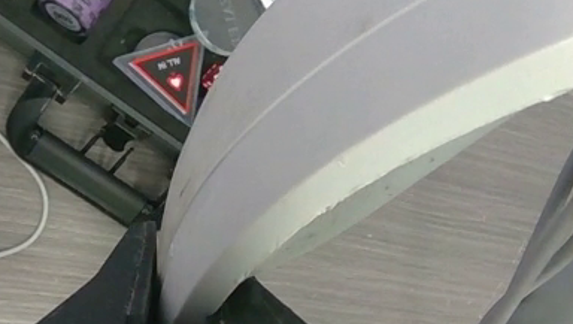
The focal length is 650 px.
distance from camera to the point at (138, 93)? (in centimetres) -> 43.3 cm.
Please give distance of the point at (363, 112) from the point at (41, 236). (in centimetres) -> 40.3 cm.
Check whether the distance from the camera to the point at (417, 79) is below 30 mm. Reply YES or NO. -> NO.
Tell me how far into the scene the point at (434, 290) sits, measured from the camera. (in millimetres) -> 609 mm.
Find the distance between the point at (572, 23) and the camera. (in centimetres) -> 7.0 cm.
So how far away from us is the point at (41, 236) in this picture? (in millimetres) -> 434 mm.
